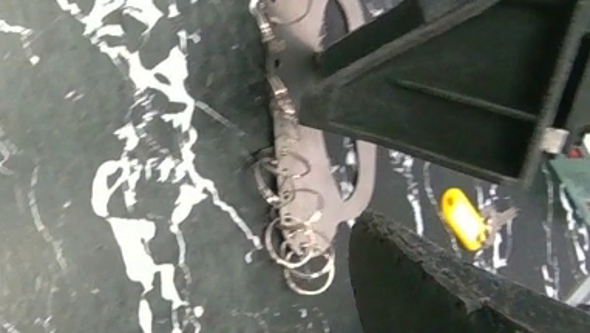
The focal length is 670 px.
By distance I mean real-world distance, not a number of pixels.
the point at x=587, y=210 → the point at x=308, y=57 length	35 centimetres
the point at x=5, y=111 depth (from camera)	21 centimetres
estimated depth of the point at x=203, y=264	27 centimetres
